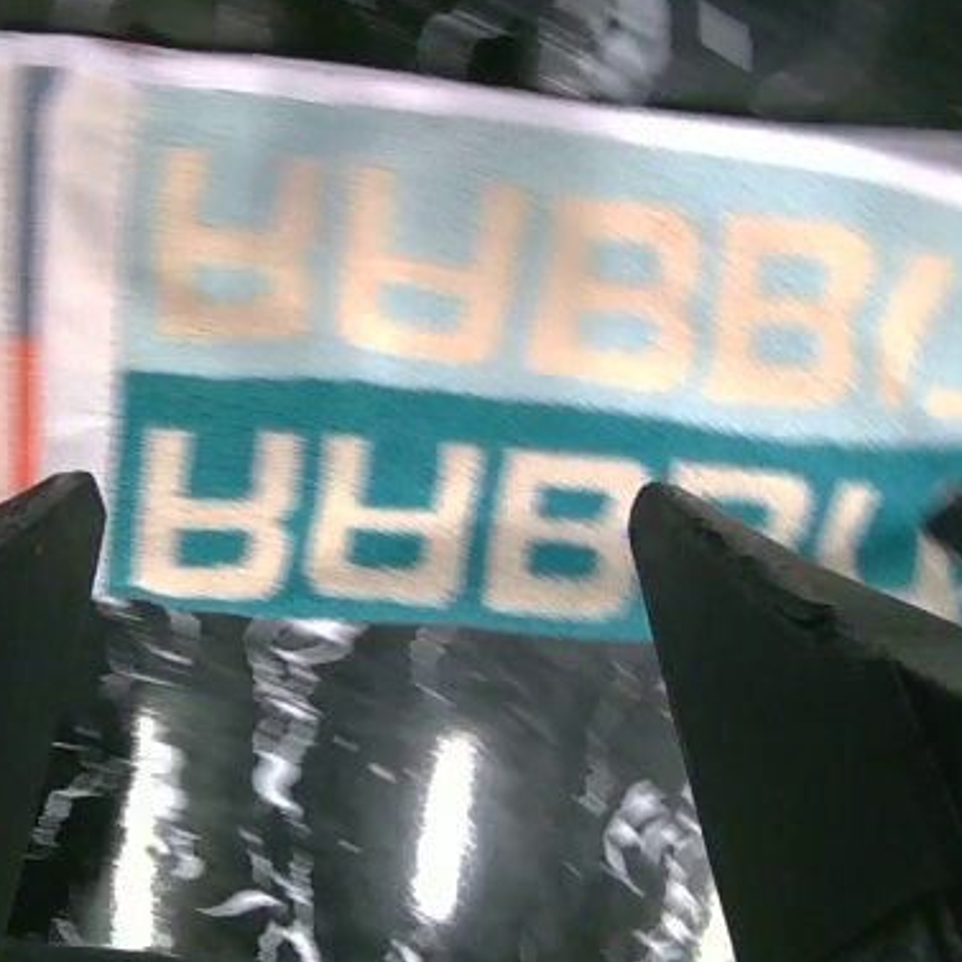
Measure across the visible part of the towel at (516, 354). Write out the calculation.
Physical size ≈ 13.5 cm
Edge pixels: (488, 625), (543, 97)
Size in the image = √((543 − 488)² + (625 − 97)²) = 531 px
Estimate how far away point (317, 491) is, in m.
0.246
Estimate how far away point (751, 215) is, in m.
0.221
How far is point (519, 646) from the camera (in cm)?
27.2
